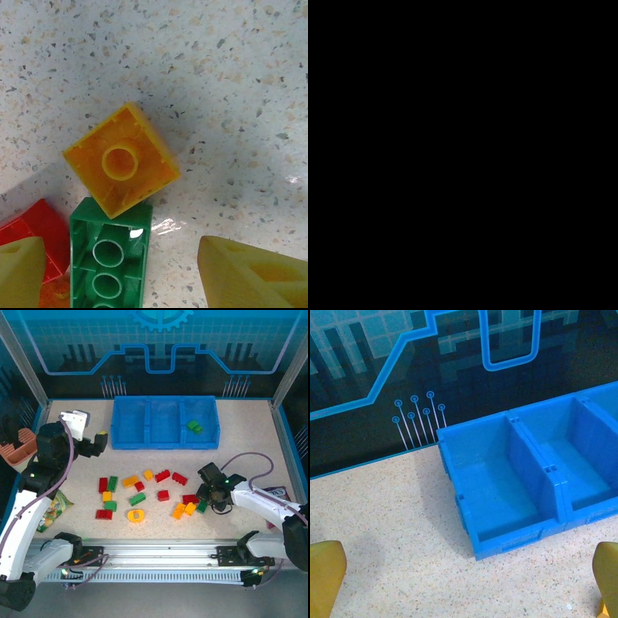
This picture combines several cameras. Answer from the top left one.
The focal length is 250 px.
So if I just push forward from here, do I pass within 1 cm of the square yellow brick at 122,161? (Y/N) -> N
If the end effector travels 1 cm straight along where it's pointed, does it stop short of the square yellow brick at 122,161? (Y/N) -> Y
